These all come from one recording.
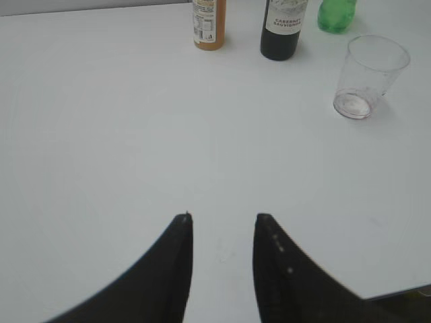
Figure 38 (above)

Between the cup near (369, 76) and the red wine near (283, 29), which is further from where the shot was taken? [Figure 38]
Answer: The red wine
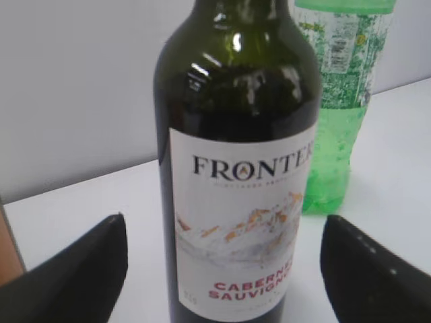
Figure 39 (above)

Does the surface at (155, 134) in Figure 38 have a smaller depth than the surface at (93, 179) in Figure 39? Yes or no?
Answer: No
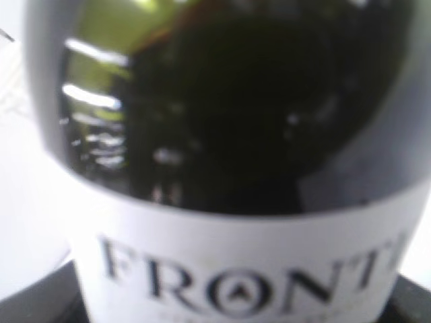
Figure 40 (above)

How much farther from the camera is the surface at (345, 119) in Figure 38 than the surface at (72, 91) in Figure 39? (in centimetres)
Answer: 17.1 cm
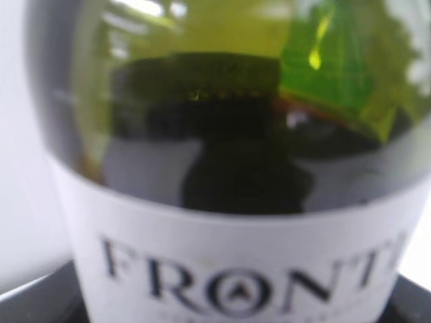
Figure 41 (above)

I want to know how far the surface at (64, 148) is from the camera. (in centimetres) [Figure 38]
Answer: 38.3 cm
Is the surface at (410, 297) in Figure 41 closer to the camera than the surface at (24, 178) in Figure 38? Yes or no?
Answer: Yes
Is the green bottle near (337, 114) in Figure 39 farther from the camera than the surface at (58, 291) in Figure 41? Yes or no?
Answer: Yes
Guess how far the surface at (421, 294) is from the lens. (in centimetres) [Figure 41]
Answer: 7.1 cm
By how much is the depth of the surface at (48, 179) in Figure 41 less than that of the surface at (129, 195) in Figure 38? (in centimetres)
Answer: 10.3 cm
